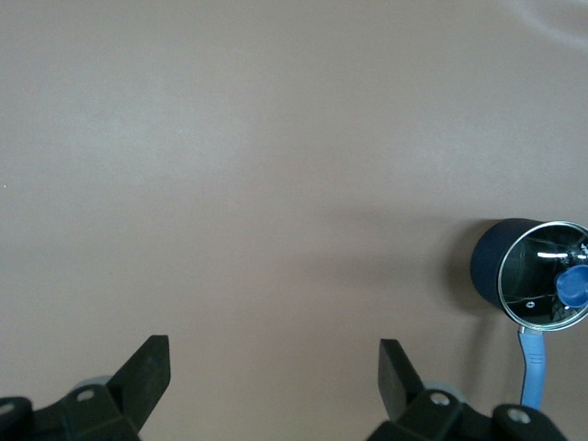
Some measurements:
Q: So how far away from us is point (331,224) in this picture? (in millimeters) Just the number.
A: 591
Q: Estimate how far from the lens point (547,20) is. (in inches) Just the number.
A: 22.3
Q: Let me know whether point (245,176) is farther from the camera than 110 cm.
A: Nope
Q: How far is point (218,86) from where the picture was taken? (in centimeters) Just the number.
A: 55.0
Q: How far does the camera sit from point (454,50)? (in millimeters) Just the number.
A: 563
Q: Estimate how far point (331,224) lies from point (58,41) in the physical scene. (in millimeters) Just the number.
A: 499
